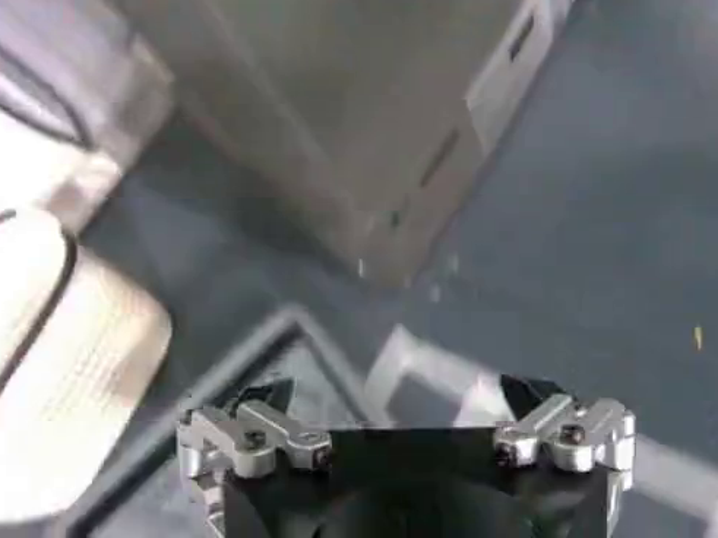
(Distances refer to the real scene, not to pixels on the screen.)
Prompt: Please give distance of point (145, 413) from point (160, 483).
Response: ~13.1 inches

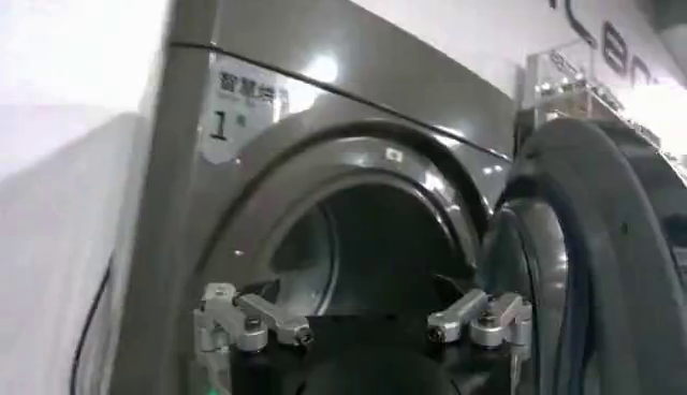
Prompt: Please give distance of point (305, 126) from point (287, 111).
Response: ~1.2 inches

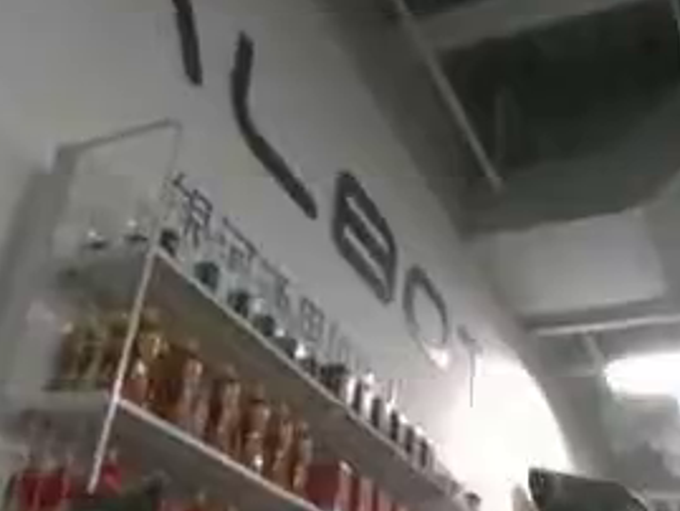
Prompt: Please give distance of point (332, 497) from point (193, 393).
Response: ~26.8 inches

